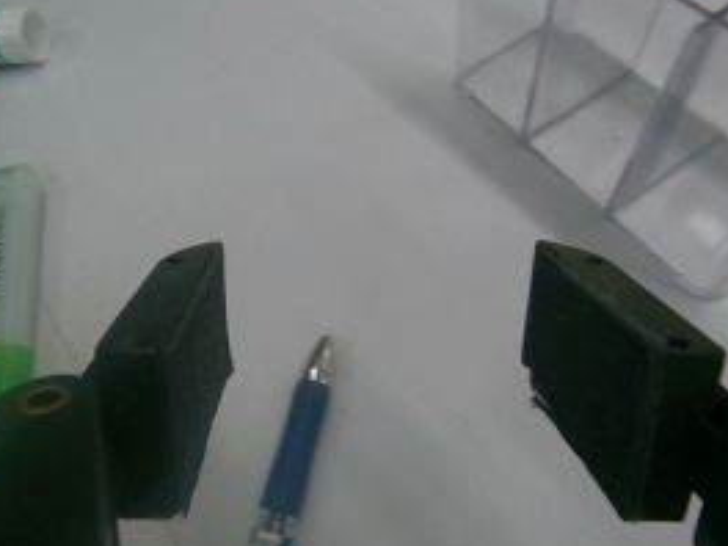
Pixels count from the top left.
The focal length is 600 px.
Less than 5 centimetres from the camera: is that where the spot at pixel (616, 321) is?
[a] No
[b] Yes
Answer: a
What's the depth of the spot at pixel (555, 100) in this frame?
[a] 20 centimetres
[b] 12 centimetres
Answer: a
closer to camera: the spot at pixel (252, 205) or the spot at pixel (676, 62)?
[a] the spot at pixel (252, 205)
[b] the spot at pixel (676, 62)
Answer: b
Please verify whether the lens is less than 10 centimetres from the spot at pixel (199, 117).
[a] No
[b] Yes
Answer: a
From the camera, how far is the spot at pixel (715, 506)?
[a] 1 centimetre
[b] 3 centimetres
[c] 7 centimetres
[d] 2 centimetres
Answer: c
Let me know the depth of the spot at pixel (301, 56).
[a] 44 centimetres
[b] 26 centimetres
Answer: b
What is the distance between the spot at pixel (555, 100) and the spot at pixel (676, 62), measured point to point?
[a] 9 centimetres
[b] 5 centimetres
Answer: b
